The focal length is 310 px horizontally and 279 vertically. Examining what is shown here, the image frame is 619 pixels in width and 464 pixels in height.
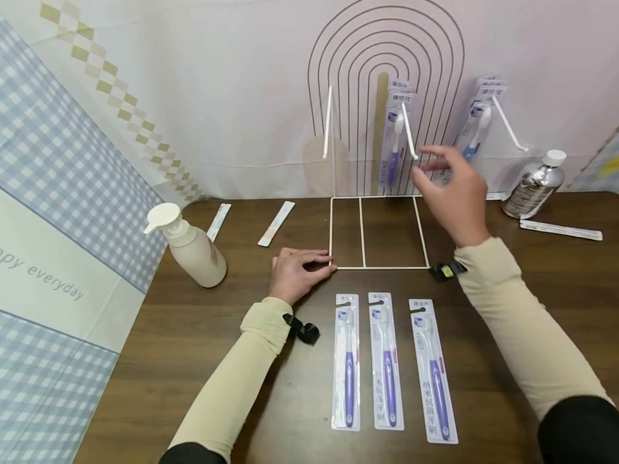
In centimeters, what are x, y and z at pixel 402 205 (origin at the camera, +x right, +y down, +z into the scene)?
(21.1, -6.7, 69.5)

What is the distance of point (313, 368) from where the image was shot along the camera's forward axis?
0.498 m

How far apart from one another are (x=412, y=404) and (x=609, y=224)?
551 mm

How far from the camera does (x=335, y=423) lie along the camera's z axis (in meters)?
0.448

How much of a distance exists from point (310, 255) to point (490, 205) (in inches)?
16.18

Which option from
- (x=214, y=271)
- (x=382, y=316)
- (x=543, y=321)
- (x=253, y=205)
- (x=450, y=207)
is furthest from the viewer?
(x=253, y=205)

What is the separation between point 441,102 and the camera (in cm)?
51.0

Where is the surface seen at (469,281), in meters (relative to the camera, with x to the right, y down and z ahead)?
(0.205, 0.071, 0.385)

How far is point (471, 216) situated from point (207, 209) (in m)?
0.584

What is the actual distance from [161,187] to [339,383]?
0.558 metres

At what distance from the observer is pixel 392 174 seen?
58.0 centimetres

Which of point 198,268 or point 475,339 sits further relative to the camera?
point 198,268

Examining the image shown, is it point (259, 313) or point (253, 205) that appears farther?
point (253, 205)

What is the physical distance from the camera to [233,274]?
635mm

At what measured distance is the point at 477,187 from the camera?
39.1 cm

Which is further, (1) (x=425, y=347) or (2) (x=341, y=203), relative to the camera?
(2) (x=341, y=203)

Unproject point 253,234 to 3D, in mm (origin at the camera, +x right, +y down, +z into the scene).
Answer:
(-124, 6, 683)

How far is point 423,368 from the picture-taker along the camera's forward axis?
0.473m

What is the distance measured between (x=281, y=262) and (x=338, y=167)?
0.843ft

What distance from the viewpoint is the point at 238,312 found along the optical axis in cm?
57.1

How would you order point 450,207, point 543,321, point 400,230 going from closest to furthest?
point 543,321, point 450,207, point 400,230

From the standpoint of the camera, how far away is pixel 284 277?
0.545 m

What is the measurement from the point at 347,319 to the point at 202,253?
28.2cm
